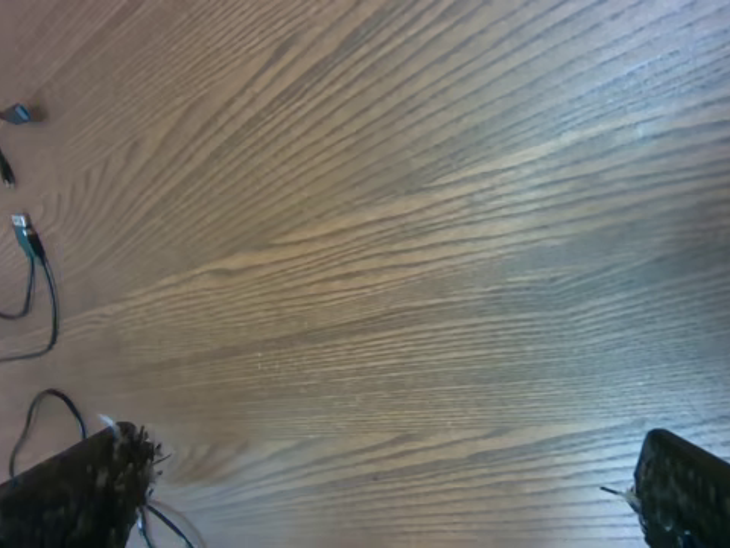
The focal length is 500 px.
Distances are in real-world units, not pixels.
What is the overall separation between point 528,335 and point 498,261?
0.05 meters

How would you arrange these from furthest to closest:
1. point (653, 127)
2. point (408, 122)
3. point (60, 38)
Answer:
point (60, 38) → point (408, 122) → point (653, 127)

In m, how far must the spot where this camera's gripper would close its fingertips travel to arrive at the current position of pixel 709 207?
0.21

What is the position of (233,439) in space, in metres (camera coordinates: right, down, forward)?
(-0.122, 0.155, 0.472)

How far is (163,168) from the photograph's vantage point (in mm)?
422

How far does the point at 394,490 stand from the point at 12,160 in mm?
517

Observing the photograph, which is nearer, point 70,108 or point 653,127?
point 653,127

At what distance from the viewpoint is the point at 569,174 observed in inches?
9.94

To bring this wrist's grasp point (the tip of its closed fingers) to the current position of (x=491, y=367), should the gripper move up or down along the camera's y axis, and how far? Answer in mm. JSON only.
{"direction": "down", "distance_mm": 25}

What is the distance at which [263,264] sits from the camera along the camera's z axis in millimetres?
389

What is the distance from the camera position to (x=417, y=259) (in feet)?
1.04

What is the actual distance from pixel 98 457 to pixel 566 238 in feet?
0.79

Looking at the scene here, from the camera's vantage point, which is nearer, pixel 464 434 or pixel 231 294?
pixel 464 434

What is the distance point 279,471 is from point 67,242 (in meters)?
0.32

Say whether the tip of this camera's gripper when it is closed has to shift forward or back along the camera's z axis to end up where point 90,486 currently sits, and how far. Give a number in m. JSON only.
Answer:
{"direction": "back", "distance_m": 0.018}

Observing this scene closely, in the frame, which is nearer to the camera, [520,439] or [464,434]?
[520,439]

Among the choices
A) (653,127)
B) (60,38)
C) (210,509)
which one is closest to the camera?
(653,127)

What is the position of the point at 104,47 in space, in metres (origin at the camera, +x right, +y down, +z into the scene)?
(-0.216, -0.188, 0.422)

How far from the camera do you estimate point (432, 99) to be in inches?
11.10

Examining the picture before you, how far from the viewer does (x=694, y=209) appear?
226 millimetres

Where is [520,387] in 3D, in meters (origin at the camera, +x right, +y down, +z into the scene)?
(0.097, 0.070, 0.300)

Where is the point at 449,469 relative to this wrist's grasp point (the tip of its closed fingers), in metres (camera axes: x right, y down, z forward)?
(0.054, 0.105, 0.253)

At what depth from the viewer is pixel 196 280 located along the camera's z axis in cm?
43.8

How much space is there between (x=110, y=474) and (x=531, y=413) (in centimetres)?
26.8

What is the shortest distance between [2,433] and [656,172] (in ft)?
3.02

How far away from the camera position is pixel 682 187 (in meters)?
0.23

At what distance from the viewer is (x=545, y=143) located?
255mm
